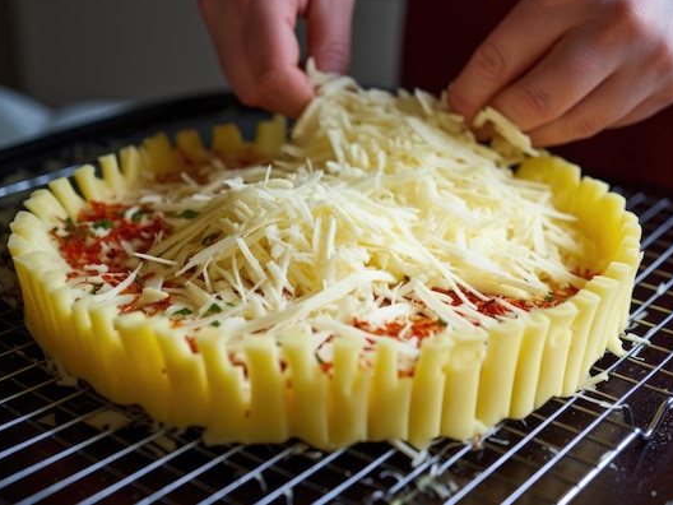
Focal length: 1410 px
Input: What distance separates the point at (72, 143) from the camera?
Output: The point at (72, 143) sits about 0.783m away.
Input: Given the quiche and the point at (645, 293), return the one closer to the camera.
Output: the quiche
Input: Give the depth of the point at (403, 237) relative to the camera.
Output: 0.568m.
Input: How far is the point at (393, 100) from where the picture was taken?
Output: The camera is 0.690m from the point at (393, 100).
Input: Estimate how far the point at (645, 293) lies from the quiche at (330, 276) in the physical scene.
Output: About 0.167m.
